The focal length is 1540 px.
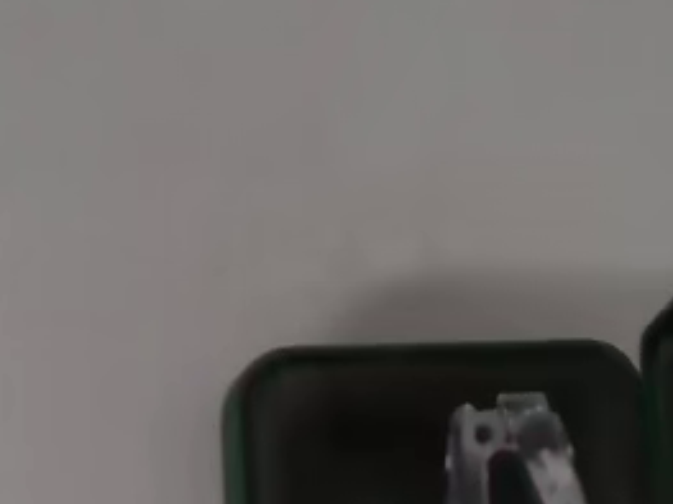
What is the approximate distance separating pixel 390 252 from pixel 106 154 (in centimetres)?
5.0

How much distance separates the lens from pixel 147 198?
0.835 feet

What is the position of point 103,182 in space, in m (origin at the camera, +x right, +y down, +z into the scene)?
(-0.038, -0.011, 0.253)

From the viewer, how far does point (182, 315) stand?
0.820 feet

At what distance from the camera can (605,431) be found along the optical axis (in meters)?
0.234

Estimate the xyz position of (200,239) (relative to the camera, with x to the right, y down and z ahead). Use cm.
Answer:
(-2.2, -0.2, 25.5)

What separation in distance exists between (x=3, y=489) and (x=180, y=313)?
3.9cm

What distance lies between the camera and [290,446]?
0.754 ft

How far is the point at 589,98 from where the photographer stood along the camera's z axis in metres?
0.278

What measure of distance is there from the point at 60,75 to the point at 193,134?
0.94 inches

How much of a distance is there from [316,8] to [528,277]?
0.060 m

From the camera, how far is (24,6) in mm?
258

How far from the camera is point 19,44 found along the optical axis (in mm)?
256

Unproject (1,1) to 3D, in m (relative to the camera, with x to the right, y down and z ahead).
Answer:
(-0.055, -0.041, 0.257)

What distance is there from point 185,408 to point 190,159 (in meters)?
0.042

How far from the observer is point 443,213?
265 mm

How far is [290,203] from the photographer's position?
261 millimetres
